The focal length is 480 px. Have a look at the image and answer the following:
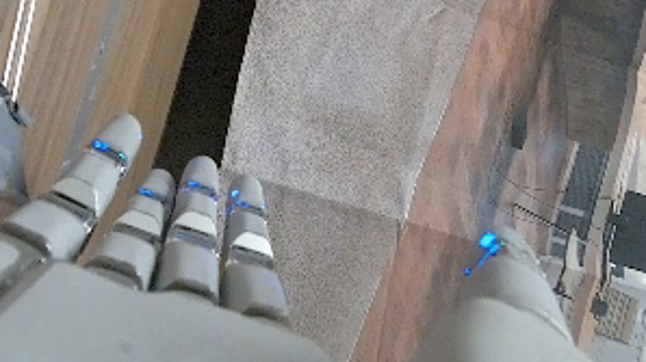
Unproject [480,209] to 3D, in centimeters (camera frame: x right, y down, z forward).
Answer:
(16.2, 2.7, 52.0)

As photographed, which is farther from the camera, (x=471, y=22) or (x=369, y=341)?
(x=471, y=22)

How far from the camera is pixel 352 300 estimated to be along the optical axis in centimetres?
48.7

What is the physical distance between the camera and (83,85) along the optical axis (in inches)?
9.63

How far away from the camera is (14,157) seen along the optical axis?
0.496 ft

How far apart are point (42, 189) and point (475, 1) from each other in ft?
1.53

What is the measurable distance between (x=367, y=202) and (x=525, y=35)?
0.801 feet

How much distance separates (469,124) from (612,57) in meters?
0.18

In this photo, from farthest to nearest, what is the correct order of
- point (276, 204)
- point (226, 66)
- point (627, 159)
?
point (627, 159) → point (226, 66) → point (276, 204)

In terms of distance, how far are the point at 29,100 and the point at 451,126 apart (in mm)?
418

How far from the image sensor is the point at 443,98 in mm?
519

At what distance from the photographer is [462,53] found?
0.53 m

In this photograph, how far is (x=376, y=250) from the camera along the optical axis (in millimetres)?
493

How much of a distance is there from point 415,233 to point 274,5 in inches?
10.22

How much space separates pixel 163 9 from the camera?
36.8cm

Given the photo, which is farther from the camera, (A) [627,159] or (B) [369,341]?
(A) [627,159]

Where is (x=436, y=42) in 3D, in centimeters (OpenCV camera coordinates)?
(11.8, -13.6, 52.1)

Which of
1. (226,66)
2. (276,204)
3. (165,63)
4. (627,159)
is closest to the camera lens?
(165,63)

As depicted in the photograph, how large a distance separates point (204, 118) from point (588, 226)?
0.42 meters

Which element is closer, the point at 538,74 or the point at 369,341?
the point at 369,341

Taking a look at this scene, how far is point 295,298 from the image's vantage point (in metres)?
0.48

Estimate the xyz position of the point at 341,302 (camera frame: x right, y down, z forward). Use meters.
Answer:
(0.016, 0.112, 0.485)

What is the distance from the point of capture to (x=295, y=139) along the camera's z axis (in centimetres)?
48.4
